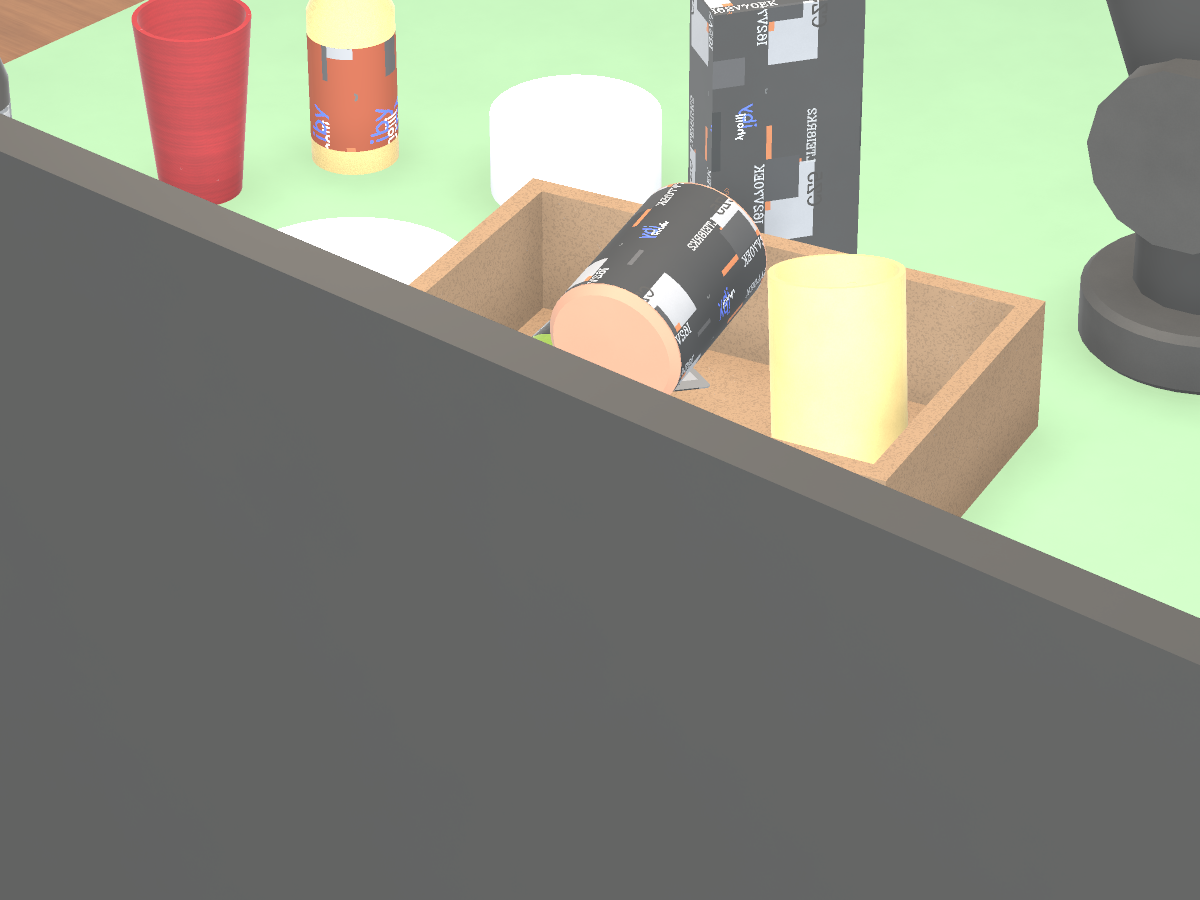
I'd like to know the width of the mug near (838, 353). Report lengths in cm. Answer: 7 centimeters or so.
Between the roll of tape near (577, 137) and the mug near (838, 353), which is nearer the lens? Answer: The mug is closest.
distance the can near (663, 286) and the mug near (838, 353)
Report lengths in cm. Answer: They're about 10 centimeters apart.
